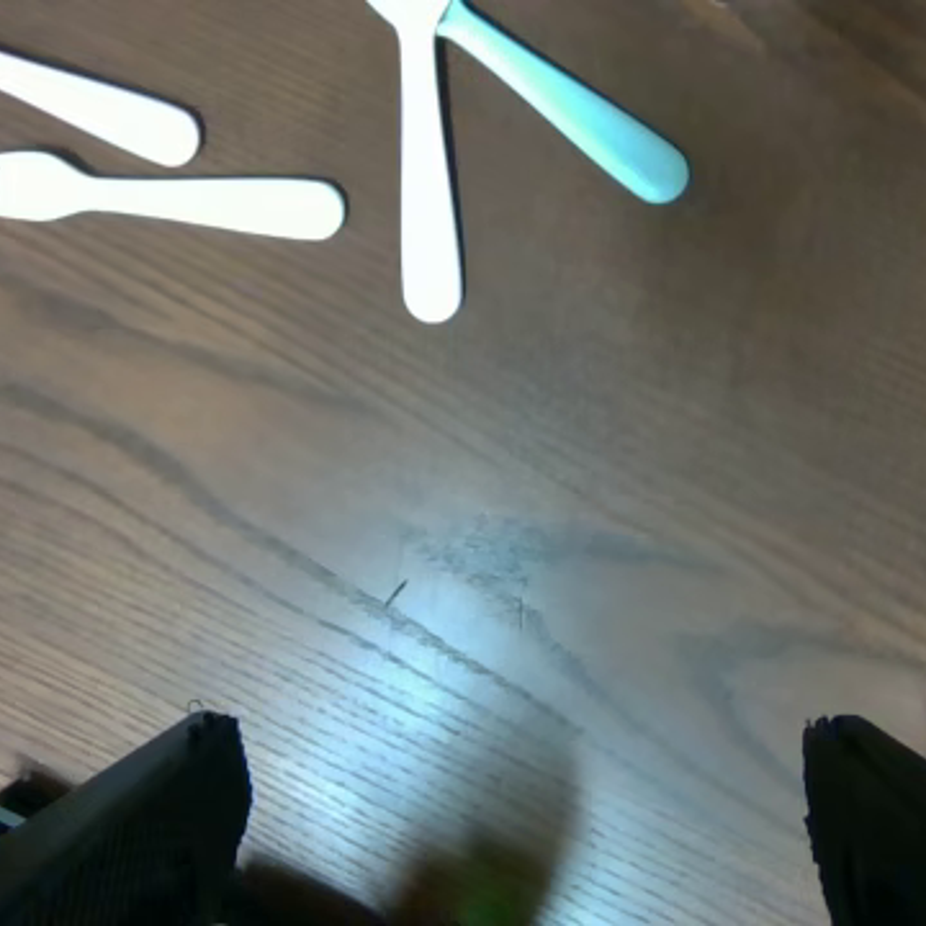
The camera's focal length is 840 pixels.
For the white utensil located at (21, 183) to line up with the gripper, a person would need to move it in this view to the right.
The correct sideways move for the gripper to avoid the white handle located at (135, 119) is to the right.
